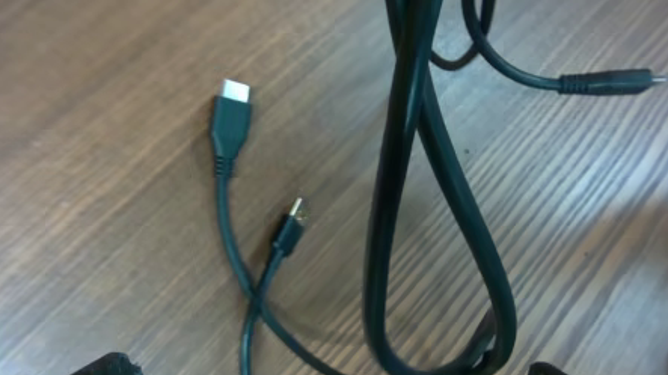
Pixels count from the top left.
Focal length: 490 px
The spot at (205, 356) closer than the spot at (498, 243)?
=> Yes.
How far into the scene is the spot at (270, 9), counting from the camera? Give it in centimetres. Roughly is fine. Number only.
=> 29
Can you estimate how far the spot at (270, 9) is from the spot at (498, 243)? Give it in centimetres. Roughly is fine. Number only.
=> 20
